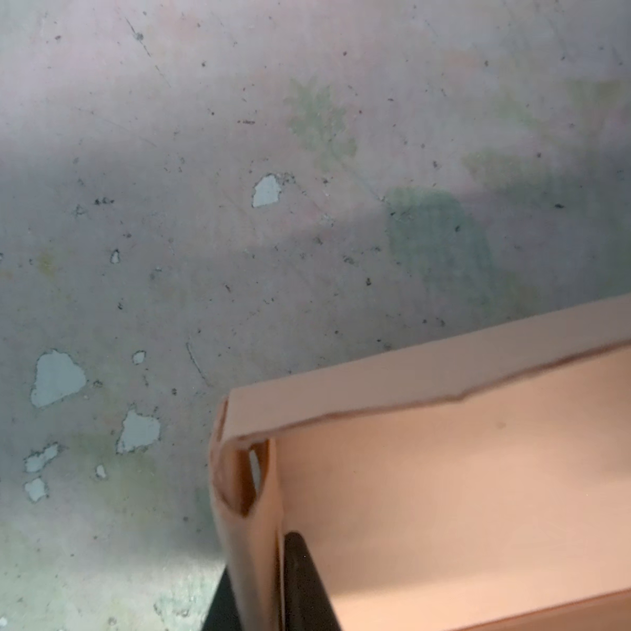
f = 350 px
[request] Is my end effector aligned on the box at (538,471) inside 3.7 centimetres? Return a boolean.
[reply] False
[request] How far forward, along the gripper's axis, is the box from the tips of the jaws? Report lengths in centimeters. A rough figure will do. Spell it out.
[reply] Two centimetres
